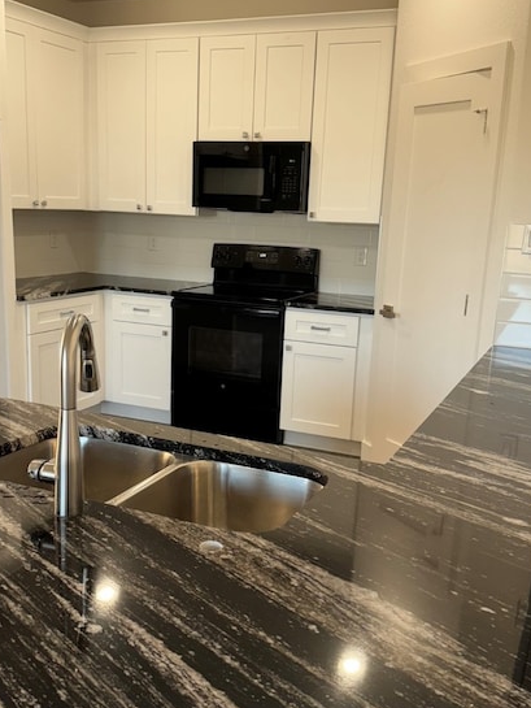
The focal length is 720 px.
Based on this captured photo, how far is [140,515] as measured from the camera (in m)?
1.20

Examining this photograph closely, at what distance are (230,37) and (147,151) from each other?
812mm

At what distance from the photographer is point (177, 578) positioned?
98 centimetres

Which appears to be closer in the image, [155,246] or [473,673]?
[473,673]

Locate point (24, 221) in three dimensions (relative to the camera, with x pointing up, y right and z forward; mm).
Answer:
(815, -1492, 4412)

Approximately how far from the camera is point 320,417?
3.95 m

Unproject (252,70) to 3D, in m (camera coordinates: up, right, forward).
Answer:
(1.58, -0.08, 4.07)

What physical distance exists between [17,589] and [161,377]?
3.36 metres

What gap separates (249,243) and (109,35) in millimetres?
1487

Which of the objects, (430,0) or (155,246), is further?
(155,246)

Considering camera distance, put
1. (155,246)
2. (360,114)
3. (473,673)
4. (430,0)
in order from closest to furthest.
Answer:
(473,673), (430,0), (360,114), (155,246)

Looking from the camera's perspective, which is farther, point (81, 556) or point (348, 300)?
point (348, 300)

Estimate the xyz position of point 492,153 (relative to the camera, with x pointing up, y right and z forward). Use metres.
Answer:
(0.79, 0.90, 2.92)

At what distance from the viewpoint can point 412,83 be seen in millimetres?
3401

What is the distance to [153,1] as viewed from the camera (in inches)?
179

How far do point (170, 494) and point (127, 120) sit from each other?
3.36 metres

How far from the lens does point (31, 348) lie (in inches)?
149

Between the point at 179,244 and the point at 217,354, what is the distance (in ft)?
3.39

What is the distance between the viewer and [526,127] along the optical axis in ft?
9.12

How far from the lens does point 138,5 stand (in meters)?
4.59

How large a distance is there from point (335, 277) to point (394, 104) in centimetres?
108

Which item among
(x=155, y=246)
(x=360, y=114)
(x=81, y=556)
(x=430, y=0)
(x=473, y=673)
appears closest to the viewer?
(x=473, y=673)

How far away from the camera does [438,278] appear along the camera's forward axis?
129 inches
